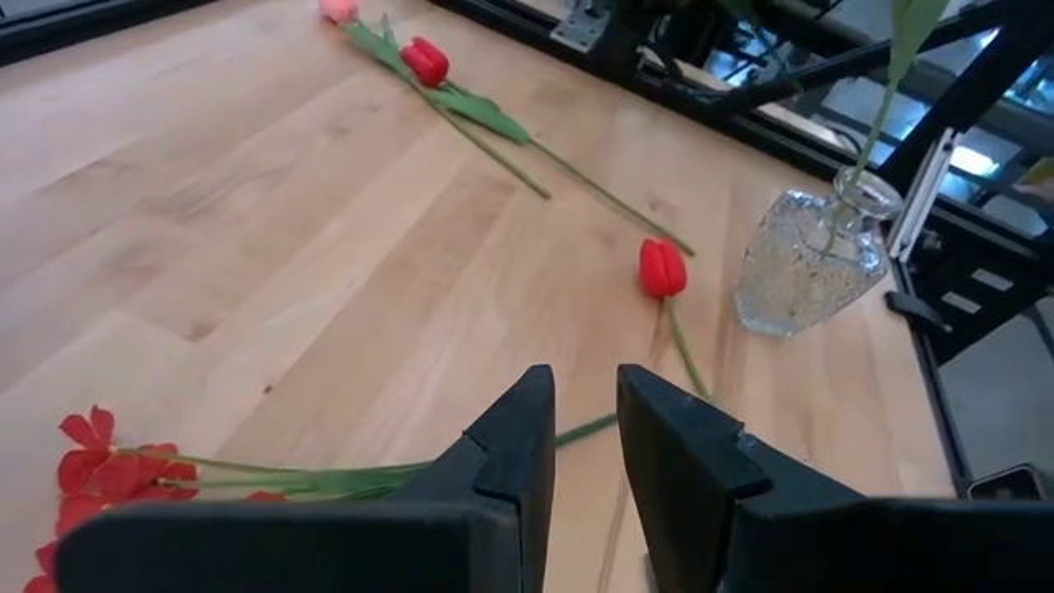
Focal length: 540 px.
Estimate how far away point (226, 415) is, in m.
0.259
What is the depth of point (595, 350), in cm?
35.6
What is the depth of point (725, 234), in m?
0.498
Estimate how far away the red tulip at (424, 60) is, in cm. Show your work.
True size ≈ 4.5 cm
Edges: (408, 44), (443, 79)
Size in pixels = √((443 - 408)² + (79 - 44)²) = 49 px
Depth = focal length × true size / size in pixels = 540 × 4.5 / 49 = 49.6 cm
